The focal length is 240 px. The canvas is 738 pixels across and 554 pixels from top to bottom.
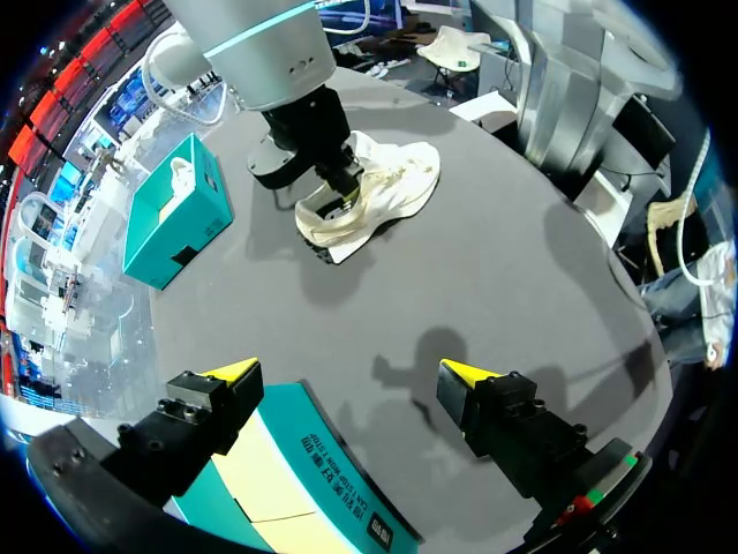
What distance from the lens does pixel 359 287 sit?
1.274 feet

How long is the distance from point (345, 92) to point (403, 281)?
0.650 m

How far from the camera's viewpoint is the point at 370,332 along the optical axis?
360 mm

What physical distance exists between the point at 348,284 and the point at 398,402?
0.199 m

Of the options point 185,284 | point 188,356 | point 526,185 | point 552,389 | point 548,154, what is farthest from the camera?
point 548,154

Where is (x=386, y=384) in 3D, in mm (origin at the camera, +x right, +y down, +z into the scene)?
(37, 157, 328)

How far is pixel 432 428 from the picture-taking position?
0.290 metres

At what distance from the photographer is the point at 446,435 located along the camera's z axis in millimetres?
281

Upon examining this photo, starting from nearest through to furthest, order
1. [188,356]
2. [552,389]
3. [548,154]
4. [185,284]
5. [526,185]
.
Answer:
[552,389] → [526,185] → [188,356] → [185,284] → [548,154]

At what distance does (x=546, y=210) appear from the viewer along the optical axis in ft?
1.166

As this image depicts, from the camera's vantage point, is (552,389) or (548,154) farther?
(548,154)

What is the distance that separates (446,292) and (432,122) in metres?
0.420

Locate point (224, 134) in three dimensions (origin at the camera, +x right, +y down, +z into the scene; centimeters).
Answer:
(-52.8, -54.7, 71.7)

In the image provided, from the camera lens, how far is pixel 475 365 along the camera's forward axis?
12.13 inches

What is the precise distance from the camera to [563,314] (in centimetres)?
29.3

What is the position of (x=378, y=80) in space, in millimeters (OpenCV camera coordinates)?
(59, -650, 617)

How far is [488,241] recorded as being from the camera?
1.198 feet

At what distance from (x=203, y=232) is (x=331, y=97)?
17.77 inches

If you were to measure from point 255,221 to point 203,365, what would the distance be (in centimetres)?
33.0

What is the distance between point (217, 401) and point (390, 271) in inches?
13.42

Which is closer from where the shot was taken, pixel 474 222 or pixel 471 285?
pixel 471 285

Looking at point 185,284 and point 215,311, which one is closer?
point 215,311

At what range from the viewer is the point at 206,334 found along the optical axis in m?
0.423
